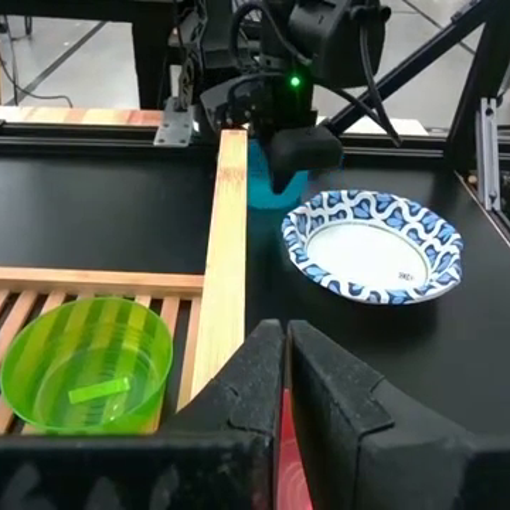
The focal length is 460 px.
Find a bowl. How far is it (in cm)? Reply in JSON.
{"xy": [89, 356], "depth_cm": 37.9}
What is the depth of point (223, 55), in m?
0.564
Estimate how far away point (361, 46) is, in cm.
35.7
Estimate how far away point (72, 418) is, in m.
0.342
